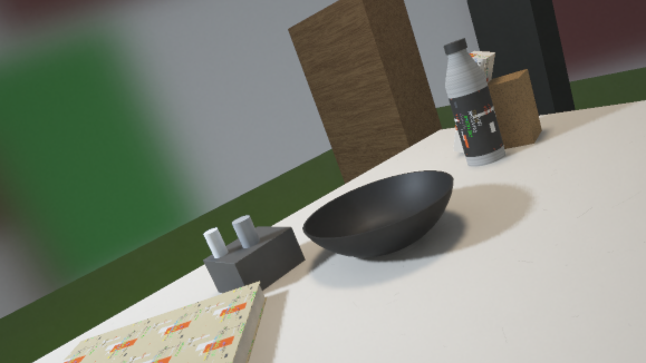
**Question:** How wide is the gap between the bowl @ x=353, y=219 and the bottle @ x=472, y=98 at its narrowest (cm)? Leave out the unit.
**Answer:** 13

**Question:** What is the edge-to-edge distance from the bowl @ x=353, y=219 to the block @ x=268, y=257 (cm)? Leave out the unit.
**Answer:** 2

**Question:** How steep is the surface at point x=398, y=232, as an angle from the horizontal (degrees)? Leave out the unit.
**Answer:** 59

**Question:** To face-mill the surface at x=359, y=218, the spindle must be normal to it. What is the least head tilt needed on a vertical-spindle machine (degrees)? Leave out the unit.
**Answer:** 42

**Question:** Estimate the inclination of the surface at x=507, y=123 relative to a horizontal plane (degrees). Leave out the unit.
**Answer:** 90

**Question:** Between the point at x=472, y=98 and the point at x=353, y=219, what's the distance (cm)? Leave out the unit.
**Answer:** 24

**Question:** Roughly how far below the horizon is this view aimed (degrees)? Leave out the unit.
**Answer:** 12

